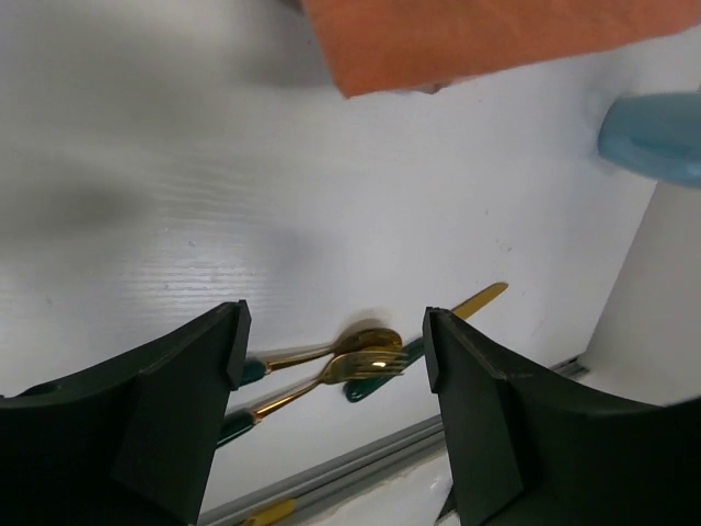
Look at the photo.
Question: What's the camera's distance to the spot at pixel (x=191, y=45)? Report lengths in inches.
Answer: 5.9 in

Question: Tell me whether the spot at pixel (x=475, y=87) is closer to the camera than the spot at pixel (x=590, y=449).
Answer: no

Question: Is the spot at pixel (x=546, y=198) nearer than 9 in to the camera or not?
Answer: no

